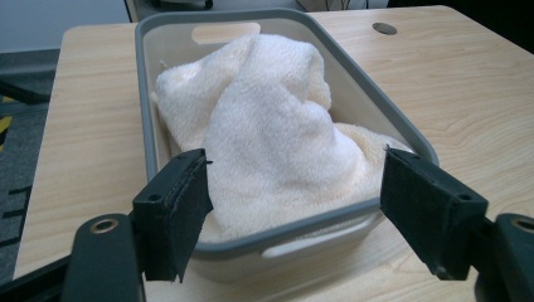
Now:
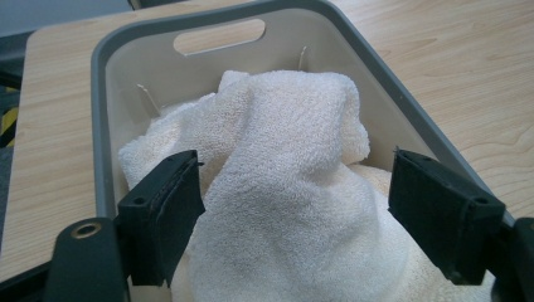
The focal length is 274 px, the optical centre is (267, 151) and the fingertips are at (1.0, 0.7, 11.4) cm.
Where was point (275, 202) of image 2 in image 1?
[264, 98]
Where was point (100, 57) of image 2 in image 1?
[140, 29]
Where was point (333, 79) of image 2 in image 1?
[305, 44]
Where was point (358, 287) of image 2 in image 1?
[318, 170]
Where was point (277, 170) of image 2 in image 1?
[267, 77]
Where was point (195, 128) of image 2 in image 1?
[214, 61]
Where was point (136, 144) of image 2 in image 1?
[172, 70]
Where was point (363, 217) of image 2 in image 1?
[322, 122]
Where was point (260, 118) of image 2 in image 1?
[258, 51]
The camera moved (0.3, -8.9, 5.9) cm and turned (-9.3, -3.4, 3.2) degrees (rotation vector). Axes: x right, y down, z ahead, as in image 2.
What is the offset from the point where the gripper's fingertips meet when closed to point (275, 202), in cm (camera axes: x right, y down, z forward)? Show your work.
In image 1: (264, 98)
Lens distortion: small
Corrected for the turn = (264, 98) rotated by (9.3, 3.4, -3.2) degrees = (276, 50)
Disparity in y = 50 - 202 = -152 px
Pixels from centre = 50 - 151 = -101 px
Depth = (focal length * move down - pixels from centre * move ahead) / disparity = (274 * (-8.9) - (-101) * 5.9) / (-152) = (-2438.6 - (-595.9)) / (-152) = -1842.7 / (-152) = 12.1 cm
Right of the camera = (x - centre x) * depth / focal length = (275 - 267) * 12.1 / 274 = 0.4 cm
Down from the camera = (y - centre y) * depth / focal length = (202 - 151) * 12.1 / 274 = 2.3 cm
From the fingertips = (right, down, depth) - fingertips = (0.4, 2.3, 12.1) - (1.0, 0.7, 11.4) = (-0.6, 1.6, 0.7) cm
Between the fingers? maybe
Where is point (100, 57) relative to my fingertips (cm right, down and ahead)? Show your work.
In image 1: (140, 29)
Lens distortion: small
Corrected for the turn = (140, 29) rotated by (9.3, 3.4, -3.2) degrees = (141, -17)
Disparity in y = -17 - 57 = -74 px
Pixels from centre = -17 - 151 = -168 px
Depth = (focal length * move down - pixels from centre * move ahead) / disparity = (274 * (-8.9) - (-168) * 5.9) / (-74) = (-2438.6 - (-991.2)) / (-74) = -1447.4 / (-74) = 19.6 cm
Right of the camera: about -12.1 cm
Down from the camera: about -6.8 cm
From the fingertips = (right, down, depth) - fingertips = (-12.1, -6.8, 19.6) - (1.0, 0.7, 11.4) = (-13.1, -7.5, 8.2) cm
Between the fingers? no
